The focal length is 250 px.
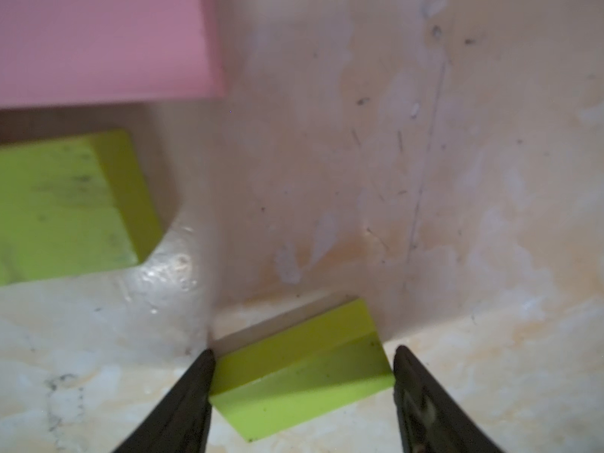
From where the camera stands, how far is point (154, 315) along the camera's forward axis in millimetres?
87

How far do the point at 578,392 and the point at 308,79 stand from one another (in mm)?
201

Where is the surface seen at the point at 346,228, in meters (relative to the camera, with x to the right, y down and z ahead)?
(0.014, 0.001, 0.083)

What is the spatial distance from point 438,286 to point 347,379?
0.153 feet

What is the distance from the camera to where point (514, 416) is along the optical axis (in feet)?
0.466

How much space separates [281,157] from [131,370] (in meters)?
0.095

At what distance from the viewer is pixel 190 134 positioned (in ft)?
0.217

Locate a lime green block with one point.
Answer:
[301, 376]

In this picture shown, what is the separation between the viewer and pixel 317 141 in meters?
0.071

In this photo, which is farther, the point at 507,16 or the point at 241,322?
the point at 241,322

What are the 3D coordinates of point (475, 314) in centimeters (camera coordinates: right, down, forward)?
(7.1, 3.4, 10.7)

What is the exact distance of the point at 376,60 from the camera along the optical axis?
2.56 inches

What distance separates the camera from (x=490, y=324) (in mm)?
110

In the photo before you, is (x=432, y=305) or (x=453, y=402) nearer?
(x=453, y=402)

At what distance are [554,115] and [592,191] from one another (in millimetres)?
34

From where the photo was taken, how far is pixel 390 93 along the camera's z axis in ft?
0.225

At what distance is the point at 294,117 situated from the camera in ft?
0.223
